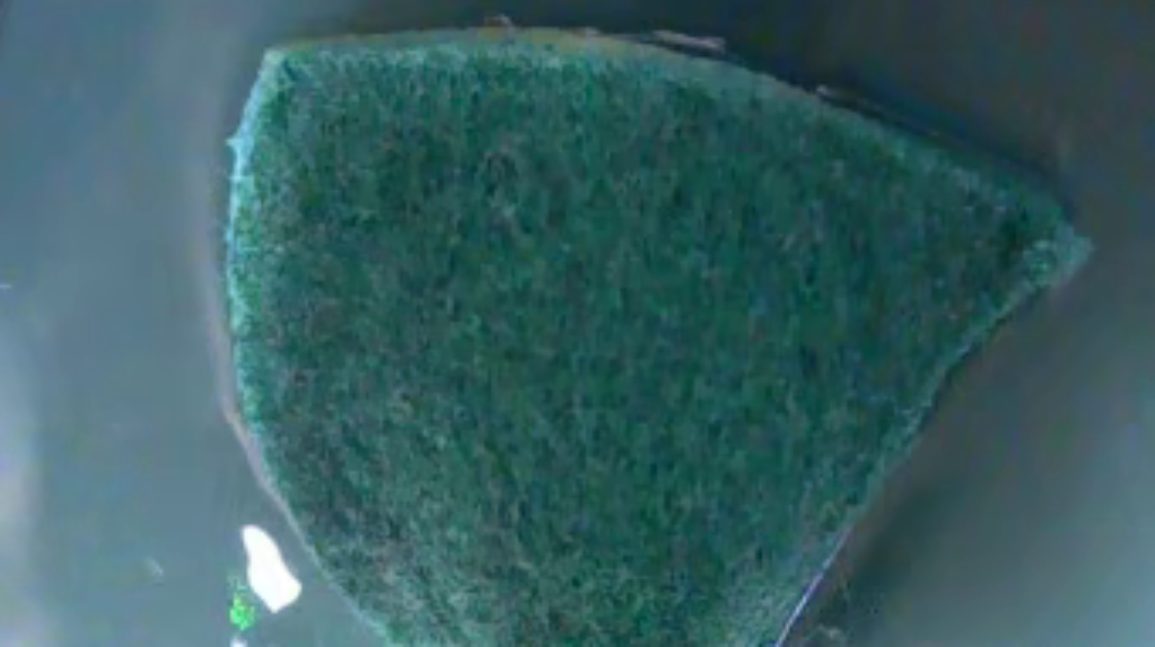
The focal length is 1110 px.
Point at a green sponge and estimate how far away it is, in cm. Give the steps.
Position in the image: (621, 286)
Opposite edges: (232, 183), (817, 574)
Apparent size = sqrt((817 - 232)**2 + (574 - 183)**2) = 704 px
True size ~ 5.7 cm
Depth = focal length * true size / apparent size = 1110 * 5.7 / 704 = 9.0 cm
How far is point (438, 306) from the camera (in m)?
0.088
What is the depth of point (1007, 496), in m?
0.097
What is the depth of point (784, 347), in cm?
8.6
